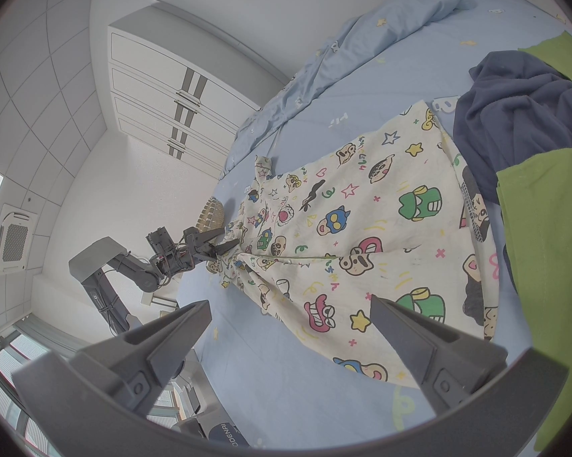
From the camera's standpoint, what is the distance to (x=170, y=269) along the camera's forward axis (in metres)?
0.374

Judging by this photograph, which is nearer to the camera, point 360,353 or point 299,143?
point 360,353

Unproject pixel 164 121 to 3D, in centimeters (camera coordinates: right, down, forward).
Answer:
(-128.1, -110.6, 137.5)

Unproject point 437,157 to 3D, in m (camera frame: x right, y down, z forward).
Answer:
(0.170, -0.077, 0.144)

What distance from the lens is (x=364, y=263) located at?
16.8 cm

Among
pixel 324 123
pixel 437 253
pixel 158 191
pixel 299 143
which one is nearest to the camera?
pixel 437 253

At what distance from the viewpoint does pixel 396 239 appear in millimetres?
165

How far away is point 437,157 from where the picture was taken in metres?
0.143

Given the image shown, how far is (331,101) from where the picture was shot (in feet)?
1.277

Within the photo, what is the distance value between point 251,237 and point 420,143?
389 mm

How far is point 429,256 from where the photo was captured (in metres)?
0.127

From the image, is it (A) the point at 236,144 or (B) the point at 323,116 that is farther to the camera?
(A) the point at 236,144

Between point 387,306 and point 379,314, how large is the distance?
0.40 inches

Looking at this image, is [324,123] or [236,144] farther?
[236,144]

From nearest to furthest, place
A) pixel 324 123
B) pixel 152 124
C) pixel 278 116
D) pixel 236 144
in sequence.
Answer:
pixel 324 123 < pixel 278 116 < pixel 236 144 < pixel 152 124

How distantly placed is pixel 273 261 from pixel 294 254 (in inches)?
1.40

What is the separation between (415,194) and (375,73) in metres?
0.348

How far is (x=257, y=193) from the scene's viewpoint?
0.502 metres

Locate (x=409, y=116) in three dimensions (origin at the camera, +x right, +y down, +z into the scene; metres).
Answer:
(0.182, -0.161, 0.189)

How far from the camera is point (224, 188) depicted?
3.329ft

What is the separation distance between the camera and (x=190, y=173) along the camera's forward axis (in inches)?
89.66

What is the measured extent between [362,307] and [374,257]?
52 mm

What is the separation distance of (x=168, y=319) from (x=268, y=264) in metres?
0.220
